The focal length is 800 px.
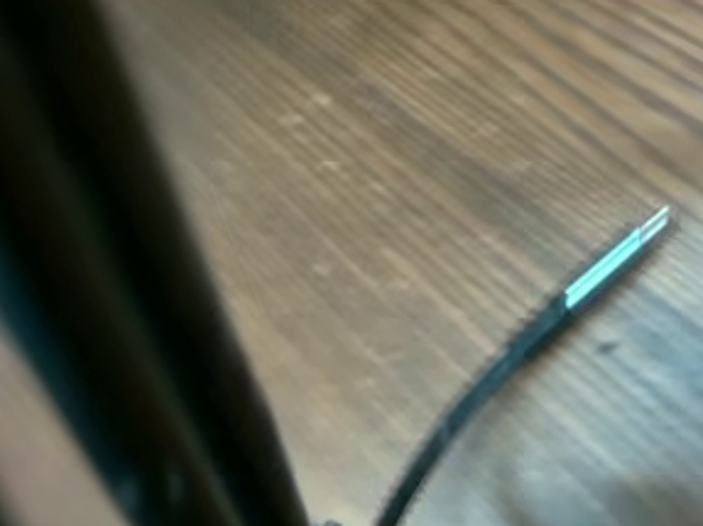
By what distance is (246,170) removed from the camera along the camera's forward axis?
23.7 cm

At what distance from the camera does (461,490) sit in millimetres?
187

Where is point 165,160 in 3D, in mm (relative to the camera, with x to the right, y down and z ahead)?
(-59, -33, 256)

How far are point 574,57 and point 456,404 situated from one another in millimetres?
87

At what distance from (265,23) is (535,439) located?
0.473 feet

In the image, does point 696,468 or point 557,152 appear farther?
point 557,152

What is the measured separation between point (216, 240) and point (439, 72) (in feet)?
0.273

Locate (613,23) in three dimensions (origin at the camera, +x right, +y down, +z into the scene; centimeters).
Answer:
(6.0, -5.5, 18.2)

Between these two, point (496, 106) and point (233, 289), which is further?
point (233, 289)

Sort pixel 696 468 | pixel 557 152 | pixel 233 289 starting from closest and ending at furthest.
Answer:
pixel 696 468 → pixel 557 152 → pixel 233 289

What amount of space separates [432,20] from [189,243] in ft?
0.321

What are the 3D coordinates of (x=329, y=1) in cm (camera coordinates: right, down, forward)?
(-0.6, -7.4, 22.8)

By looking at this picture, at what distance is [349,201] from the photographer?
8.48 inches

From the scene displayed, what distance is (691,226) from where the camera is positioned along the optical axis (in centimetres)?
16.7

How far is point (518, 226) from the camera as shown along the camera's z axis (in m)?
0.188

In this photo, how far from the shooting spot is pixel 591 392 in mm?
174

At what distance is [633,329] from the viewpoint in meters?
0.171

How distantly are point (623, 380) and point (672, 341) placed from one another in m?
0.013

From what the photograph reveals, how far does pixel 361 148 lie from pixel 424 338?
0.055m

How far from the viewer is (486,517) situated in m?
0.183

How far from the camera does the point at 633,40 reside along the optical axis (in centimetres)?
17.9

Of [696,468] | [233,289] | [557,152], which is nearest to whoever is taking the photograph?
[696,468]

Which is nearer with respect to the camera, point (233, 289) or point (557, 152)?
point (557, 152)
